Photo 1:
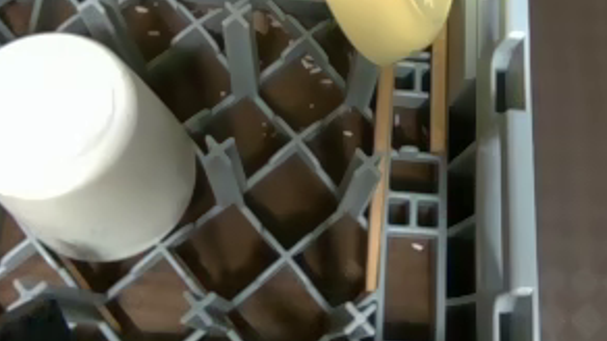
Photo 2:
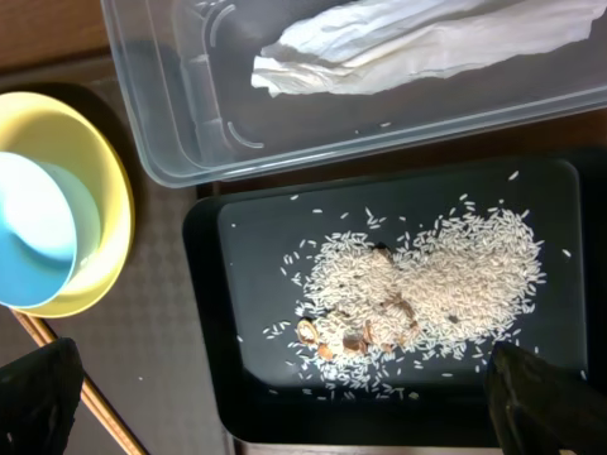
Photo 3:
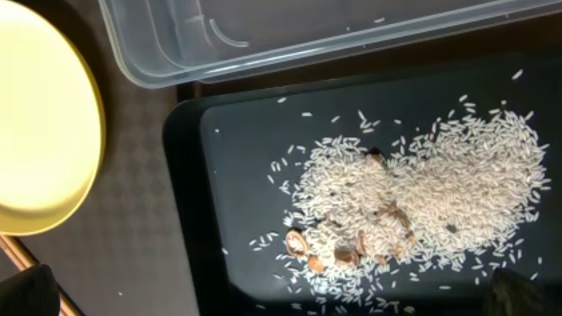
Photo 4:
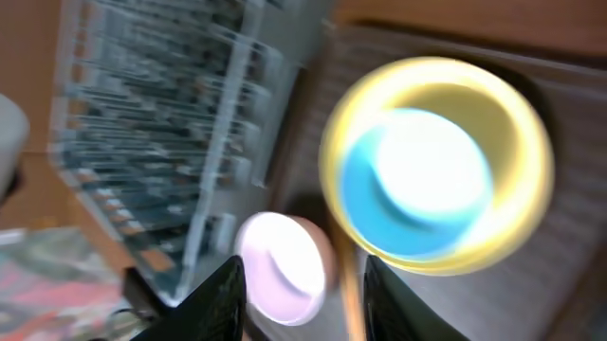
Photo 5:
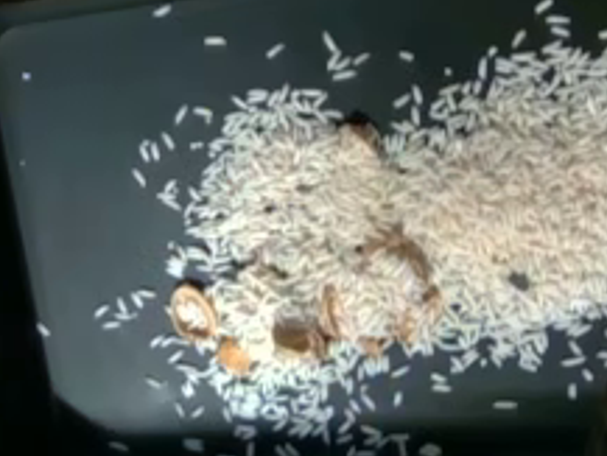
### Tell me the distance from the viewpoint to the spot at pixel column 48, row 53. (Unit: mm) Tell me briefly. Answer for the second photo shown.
Close to 315 millimetres.

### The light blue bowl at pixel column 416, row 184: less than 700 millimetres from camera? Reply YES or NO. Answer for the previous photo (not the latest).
YES

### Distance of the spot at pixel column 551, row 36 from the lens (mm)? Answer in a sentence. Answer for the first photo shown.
Its depth is about 357 millimetres.

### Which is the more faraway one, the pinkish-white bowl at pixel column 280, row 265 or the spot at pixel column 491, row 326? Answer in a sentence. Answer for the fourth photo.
It's the pinkish-white bowl at pixel column 280, row 265.

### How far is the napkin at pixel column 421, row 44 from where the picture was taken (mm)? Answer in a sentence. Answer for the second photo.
That's 250 millimetres.

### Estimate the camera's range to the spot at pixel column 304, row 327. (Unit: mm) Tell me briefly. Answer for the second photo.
About 319 millimetres from the camera.

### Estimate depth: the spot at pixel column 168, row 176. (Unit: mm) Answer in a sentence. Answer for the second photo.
It's about 210 millimetres away.

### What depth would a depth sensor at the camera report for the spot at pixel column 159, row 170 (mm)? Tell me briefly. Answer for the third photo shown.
Depth: 327 millimetres.

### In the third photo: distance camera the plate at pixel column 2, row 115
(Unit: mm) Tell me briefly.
Around 341 millimetres.

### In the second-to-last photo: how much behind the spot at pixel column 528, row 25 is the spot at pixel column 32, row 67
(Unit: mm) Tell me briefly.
Close to 421 millimetres.

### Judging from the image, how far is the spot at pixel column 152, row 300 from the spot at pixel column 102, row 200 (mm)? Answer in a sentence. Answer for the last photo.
I'd say 40 millimetres.

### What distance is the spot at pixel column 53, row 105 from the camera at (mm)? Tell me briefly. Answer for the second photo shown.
Depth: 309 millimetres.

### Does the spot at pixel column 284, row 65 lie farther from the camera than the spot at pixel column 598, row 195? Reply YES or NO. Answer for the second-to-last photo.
YES

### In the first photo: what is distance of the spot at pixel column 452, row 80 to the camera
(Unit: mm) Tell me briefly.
Roughly 323 millimetres.

